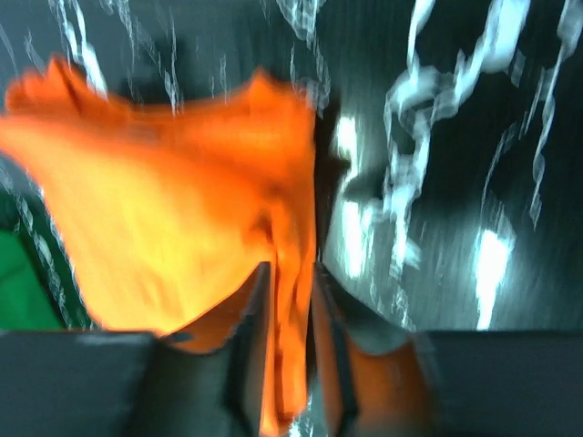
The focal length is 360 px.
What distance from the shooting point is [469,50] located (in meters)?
0.12

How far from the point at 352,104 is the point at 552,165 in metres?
0.08

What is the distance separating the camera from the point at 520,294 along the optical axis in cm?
14.9

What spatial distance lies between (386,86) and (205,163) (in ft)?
0.29

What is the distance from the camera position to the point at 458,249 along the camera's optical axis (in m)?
0.15

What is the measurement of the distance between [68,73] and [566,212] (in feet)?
0.91

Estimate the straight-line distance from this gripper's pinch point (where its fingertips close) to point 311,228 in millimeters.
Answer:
33

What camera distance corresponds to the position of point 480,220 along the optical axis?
0.14 m

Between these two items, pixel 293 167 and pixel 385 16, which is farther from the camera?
pixel 293 167

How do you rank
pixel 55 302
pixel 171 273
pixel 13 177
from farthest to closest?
pixel 55 302
pixel 13 177
pixel 171 273

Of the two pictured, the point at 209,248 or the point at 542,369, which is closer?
the point at 542,369

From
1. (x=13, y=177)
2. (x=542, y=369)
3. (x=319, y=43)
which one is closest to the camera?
(x=542, y=369)

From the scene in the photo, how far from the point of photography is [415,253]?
164 mm

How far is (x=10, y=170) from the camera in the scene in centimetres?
33.0

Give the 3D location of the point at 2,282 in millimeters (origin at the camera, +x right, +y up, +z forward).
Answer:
(-308, -63, 371)

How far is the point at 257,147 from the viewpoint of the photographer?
164mm

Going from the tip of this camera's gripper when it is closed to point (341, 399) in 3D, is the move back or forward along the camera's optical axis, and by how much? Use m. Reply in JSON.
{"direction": "back", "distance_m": 0.070}

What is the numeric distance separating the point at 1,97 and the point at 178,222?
0.710 feet

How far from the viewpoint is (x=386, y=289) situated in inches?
7.11

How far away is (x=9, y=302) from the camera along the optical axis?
14.92 inches

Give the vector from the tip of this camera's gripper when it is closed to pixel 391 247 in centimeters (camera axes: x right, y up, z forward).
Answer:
(4.7, 0.8, 2.0)

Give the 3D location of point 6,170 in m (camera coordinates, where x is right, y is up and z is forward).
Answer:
(-0.273, 0.049, 0.333)

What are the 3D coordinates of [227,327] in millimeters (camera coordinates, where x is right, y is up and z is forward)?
(-15, -24, 81)

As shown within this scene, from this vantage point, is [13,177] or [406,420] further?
[13,177]

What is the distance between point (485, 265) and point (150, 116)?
0.623 ft

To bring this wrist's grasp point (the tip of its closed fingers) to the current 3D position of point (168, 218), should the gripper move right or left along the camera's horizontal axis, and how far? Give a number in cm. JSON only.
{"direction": "left", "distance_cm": 6.4}

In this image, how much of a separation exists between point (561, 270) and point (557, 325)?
0.03 metres
